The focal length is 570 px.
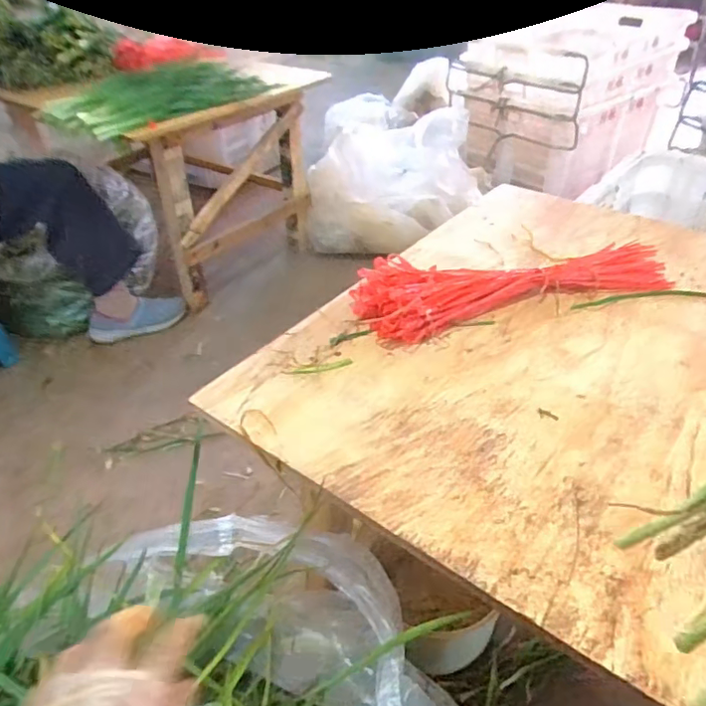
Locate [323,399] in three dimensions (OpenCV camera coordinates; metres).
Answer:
(-0.026, 0.041, 0.504)

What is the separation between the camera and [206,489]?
105.0cm

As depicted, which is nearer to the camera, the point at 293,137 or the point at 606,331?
the point at 606,331

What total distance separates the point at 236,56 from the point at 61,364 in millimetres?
1118

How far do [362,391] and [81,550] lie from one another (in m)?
0.281

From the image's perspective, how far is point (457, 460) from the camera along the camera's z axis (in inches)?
17.45

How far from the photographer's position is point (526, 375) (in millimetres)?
519

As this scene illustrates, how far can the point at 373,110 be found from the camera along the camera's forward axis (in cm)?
214.7

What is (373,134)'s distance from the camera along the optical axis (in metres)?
1.512

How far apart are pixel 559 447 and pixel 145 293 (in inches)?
53.14

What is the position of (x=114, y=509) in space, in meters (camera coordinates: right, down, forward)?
(-0.453, 0.298, 1.083)

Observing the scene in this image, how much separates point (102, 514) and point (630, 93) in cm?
185.0

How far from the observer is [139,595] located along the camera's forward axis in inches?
18.56

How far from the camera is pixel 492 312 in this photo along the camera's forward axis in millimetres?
602

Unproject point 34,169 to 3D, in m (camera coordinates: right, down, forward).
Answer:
(-0.676, -0.389, 1.207)

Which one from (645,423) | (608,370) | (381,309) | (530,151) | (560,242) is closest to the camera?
(645,423)

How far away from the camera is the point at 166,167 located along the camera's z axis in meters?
1.239

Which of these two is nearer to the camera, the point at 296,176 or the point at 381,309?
the point at 381,309

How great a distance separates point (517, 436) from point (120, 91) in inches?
44.13

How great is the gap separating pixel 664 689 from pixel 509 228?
0.560m

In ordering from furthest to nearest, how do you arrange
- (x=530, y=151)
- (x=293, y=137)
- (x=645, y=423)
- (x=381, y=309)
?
(x=530, y=151) → (x=293, y=137) → (x=381, y=309) → (x=645, y=423)

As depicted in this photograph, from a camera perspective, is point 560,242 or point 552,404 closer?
point 552,404

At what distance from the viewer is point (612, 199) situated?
3.453 ft
